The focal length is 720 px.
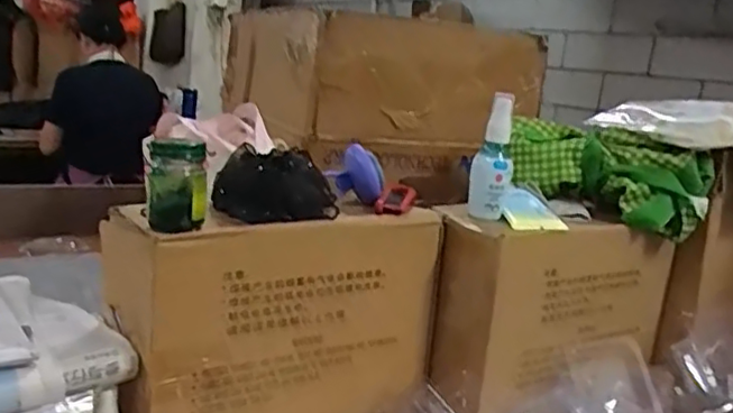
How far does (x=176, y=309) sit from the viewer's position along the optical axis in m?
0.555

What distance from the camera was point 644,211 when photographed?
0.740 metres

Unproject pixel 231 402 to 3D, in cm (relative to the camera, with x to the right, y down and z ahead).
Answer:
(-11.4, 16.6, 60.5)

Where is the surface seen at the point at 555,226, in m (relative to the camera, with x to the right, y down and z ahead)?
(0.180, 0.019, 0.682)

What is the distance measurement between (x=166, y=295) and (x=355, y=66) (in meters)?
0.447

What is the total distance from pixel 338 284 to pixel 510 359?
0.613 feet

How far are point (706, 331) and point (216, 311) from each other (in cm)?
55.1

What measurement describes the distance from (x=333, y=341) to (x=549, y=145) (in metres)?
0.331

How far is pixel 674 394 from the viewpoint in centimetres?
75.1

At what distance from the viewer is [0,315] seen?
59.0 centimetres

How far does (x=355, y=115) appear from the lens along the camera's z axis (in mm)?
980

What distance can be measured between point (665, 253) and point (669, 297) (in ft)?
0.173

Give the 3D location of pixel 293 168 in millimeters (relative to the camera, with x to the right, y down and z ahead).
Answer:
(-64, -33, 623)

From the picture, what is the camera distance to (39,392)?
0.515 metres

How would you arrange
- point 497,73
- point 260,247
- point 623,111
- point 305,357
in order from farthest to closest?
point 497,73 > point 623,111 > point 305,357 > point 260,247

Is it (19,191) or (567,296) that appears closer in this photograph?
(567,296)

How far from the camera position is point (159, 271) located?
542 mm

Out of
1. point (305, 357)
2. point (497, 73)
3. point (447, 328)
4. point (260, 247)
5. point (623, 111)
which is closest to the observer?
point (260, 247)

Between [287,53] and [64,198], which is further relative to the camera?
[64,198]

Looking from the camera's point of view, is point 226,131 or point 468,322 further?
point 226,131

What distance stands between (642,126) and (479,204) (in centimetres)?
21.3

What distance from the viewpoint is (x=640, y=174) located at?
0.760 m

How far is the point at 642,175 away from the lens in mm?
761
